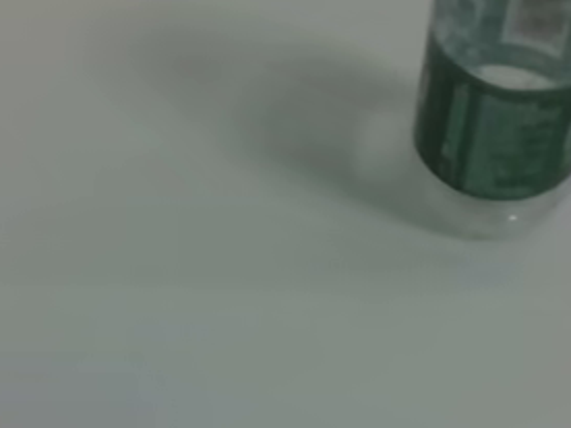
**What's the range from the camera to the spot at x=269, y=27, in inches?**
19.7 in

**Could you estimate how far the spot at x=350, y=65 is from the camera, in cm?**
48.8 cm

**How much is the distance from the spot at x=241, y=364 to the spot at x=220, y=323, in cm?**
1.7 cm

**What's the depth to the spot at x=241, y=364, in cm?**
39.4 cm

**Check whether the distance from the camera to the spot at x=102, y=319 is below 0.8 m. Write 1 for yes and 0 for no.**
1

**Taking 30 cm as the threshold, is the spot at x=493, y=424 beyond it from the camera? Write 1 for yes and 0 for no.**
1

